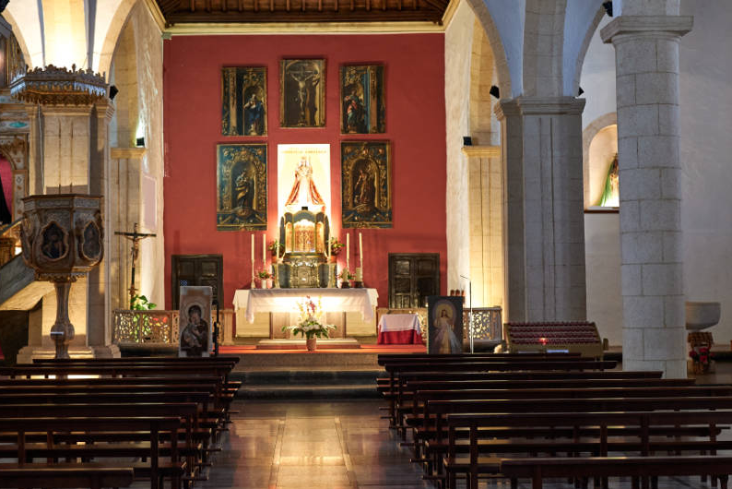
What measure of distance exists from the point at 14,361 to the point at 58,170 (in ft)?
10.2

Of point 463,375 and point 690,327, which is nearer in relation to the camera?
point 463,375

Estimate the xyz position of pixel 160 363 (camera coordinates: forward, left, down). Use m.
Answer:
(12.02, 1.84, 1.06)

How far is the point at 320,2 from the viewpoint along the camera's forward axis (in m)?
26.5

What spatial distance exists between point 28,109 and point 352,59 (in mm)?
6996

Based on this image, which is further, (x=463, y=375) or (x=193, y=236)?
(x=193, y=236)

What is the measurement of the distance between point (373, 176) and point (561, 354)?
14.7 meters

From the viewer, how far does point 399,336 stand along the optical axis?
79.7 ft

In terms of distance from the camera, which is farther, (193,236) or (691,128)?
(193,236)

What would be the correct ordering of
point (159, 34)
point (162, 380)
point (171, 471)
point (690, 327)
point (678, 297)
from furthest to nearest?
point (159, 34), point (690, 327), point (678, 297), point (162, 380), point (171, 471)

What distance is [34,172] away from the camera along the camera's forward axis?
1577 cm

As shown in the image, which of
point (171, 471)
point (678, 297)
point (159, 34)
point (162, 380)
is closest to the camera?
point (171, 471)

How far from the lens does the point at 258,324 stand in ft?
84.0

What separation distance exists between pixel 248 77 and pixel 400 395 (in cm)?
1589

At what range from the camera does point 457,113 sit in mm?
25430

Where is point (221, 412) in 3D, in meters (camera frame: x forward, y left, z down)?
(12.02, 1.29, 1.50)

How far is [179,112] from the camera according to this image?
2686 centimetres

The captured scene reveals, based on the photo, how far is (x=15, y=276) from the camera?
20.1 meters

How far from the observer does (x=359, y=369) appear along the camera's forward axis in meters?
17.6

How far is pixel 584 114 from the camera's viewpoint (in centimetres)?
2301

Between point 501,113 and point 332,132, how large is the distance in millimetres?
8882

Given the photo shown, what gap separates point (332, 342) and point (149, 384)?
13497mm

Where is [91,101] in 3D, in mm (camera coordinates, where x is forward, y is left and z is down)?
(14136, 2914, -1514)
